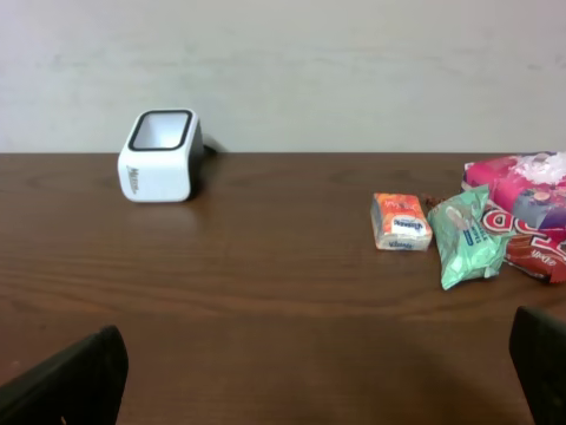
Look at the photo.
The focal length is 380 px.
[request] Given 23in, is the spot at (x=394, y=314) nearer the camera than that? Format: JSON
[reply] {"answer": true}
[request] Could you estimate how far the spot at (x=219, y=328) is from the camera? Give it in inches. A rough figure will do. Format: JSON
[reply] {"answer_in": 12}
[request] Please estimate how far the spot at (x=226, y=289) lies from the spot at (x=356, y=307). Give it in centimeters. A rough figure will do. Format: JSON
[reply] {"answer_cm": 12}
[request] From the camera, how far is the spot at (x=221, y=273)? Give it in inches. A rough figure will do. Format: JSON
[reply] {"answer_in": 15}
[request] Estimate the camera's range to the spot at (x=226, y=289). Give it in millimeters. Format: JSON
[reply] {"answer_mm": 354}
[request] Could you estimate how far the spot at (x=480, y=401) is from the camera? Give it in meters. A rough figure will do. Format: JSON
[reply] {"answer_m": 0.25}
